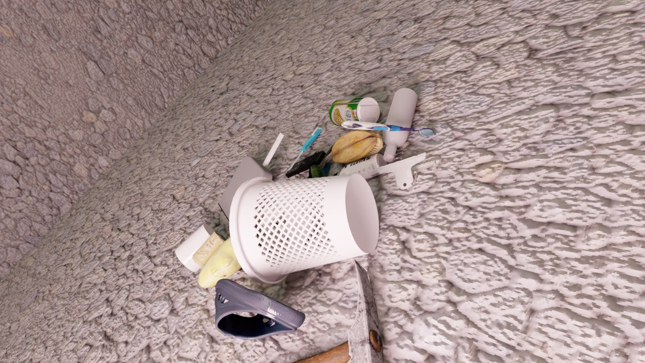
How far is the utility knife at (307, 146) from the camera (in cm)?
118.0
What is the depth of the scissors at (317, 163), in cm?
107.9
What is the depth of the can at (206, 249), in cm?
105.2
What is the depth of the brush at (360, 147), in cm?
96.5
